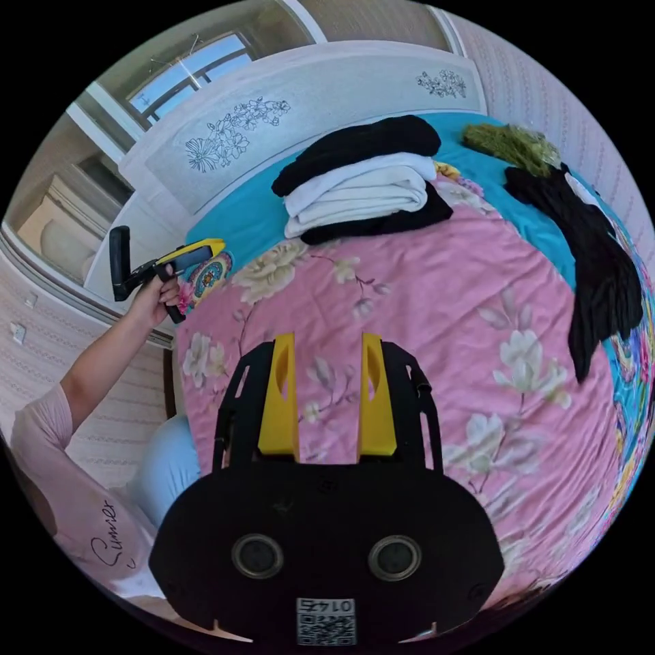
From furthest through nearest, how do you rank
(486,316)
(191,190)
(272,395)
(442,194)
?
(191,190) > (442,194) > (486,316) > (272,395)

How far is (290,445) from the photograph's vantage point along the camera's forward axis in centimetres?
6.0

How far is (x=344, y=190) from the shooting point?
0.29 meters

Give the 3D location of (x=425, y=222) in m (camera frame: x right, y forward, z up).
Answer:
(0.167, 0.276, 0.196)

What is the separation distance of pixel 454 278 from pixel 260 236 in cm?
43.1

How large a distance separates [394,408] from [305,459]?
22.3 cm

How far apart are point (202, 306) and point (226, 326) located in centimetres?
13.0

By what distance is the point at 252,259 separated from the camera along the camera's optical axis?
0.40m

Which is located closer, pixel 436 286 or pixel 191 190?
pixel 436 286

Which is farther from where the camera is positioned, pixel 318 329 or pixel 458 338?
pixel 318 329

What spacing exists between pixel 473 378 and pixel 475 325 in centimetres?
7.2

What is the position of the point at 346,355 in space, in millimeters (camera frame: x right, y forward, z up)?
(24, 264, -27)

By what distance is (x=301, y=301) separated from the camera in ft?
1.05

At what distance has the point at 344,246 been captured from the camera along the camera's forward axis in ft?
1.07

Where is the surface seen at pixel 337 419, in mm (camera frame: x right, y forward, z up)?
(11, 241, -110)

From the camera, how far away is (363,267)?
29.9 cm

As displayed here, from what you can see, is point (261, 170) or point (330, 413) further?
point (261, 170)

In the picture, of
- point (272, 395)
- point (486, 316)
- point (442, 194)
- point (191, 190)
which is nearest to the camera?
point (272, 395)

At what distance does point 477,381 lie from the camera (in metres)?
0.20

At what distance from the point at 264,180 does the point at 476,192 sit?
623 mm

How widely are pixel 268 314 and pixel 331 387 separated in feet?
0.56

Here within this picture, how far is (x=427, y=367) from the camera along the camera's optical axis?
22.8 centimetres

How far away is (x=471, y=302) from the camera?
229mm
